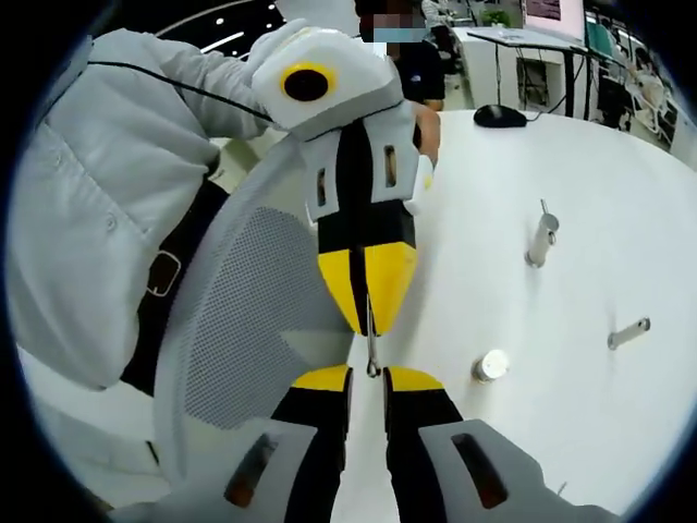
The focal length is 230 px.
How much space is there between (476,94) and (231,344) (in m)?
2.134

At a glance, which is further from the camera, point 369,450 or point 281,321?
point 281,321

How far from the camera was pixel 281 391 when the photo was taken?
215 mm

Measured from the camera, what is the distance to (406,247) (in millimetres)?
108

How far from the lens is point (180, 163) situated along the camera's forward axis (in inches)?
6.07

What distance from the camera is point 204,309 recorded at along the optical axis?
18.2 centimetres

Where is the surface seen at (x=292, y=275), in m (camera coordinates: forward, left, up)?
(0.247, 0.073, -0.009)

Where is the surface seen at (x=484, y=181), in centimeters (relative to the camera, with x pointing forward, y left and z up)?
(27.0, -17.3, 11.7)

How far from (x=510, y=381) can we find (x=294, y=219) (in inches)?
10.86

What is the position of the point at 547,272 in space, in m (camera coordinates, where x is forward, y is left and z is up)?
(0.182, -0.197, -0.007)

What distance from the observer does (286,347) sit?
23.2 centimetres

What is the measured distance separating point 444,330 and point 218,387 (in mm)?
227

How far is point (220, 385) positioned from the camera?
17.2 cm

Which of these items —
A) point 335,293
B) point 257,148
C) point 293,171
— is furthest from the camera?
point 257,148

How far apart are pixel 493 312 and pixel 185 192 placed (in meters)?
0.316

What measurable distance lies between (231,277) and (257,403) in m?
0.134

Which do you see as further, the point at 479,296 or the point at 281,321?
the point at 281,321

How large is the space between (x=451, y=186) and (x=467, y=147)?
10.4 centimetres

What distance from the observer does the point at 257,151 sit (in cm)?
187.4

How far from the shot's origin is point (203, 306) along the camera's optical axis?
0.595ft

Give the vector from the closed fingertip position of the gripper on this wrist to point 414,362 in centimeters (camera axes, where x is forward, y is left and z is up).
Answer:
(7.6, -4.9, -2.9)

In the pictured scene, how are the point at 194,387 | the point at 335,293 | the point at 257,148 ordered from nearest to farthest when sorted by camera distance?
the point at 335,293, the point at 194,387, the point at 257,148

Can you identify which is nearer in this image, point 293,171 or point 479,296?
point 479,296

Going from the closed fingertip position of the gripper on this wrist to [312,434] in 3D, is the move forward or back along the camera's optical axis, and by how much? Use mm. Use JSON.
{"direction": "back", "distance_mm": 72}

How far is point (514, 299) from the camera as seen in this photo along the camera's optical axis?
188 millimetres

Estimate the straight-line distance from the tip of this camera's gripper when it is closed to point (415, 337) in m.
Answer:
0.102

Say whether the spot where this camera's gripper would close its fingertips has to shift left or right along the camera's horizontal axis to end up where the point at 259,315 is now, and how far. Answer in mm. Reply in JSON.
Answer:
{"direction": "left", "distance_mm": 106}
